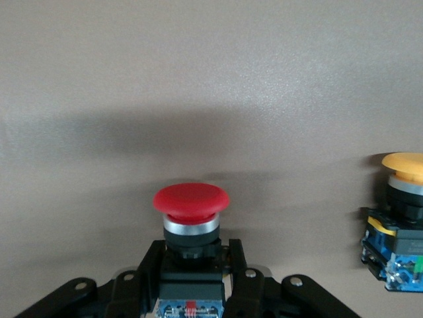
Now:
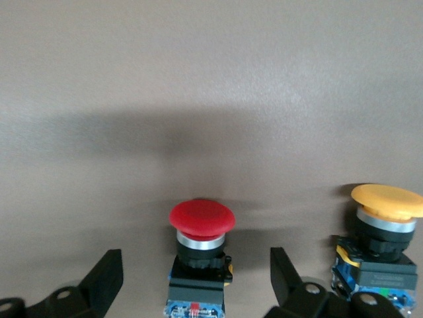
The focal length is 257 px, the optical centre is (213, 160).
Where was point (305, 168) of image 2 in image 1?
[332, 139]
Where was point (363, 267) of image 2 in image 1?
[400, 235]
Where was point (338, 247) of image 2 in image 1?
[370, 218]
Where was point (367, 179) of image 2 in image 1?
[396, 147]
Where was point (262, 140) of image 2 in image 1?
[287, 111]
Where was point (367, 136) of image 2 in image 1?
[395, 102]
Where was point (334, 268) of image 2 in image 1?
[364, 241]
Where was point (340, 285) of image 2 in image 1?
[372, 257]
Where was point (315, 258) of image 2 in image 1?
[344, 232]
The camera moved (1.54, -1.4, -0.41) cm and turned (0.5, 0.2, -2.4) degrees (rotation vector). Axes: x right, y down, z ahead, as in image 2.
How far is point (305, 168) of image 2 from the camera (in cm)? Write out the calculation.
Same point in image 1: (332, 139)
Lens distortion: small
With the camera's turn undone = (332, 139) rotated by (-0.5, -0.2, 2.4) degrees = (332, 146)
Shift in x = 332 - 305 = 27 px
Pixels from centre = 332 - 213 = 119 px
Depth = (focal length · move right - pixels from centre · move ahead) / shift = (257 · 1.54 - 119 · (-0.41)) / 27 = (395.78 - (-48.79)) / 27 = 444.57 / 27 = 16.5 cm
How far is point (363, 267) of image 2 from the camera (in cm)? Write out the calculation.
Same point in image 1: (400, 235)
Lens distortion: small
With the camera's turn undone = (400, 235) rotated by (-0.5, -0.2, 2.4) degrees = (396, 245)
Shift in x = 396 - 363 = 33 px
Pixels from centre = 396 - 213 = 183 px
Depth = (focal length · move right - pixels from centre · move ahead) / shift = (257 · 1.54 - 183 · (-0.41)) / 33 = (395.78 - (-75.03)) / 33 = 470.81 / 33 = 14.3 cm
